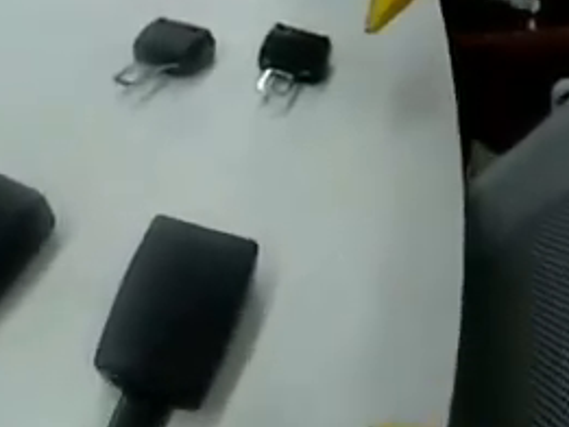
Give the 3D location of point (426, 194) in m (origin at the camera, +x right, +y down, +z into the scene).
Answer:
(0.091, -0.011, 0.286)

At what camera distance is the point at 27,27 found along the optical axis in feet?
1.150

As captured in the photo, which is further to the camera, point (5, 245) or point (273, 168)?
point (273, 168)

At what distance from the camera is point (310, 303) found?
8.63 inches

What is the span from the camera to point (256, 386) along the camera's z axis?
18.7cm

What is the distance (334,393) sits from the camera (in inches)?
7.56

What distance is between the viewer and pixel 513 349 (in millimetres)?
226

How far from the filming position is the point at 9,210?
0.187 m

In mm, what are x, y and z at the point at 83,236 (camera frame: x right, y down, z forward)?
(-101, 12, 218)

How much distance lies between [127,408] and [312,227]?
0.443 feet

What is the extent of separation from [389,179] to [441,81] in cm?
16.2

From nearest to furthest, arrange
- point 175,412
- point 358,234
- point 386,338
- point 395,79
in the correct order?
1. point 175,412
2. point 386,338
3. point 358,234
4. point 395,79

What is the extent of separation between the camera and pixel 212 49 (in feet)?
1.117

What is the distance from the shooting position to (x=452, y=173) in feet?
1.003

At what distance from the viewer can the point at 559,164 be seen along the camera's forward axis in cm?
23.5

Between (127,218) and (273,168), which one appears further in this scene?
(273,168)

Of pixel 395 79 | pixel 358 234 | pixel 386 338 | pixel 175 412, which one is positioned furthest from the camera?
pixel 395 79

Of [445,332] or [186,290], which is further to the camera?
[445,332]

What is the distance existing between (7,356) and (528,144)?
0.306m

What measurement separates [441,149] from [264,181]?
0.141m

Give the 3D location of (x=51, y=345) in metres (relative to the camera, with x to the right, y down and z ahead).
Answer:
(-0.099, 0.059, 0.177)

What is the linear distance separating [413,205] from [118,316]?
7.30 inches

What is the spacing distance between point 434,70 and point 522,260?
22.3 centimetres
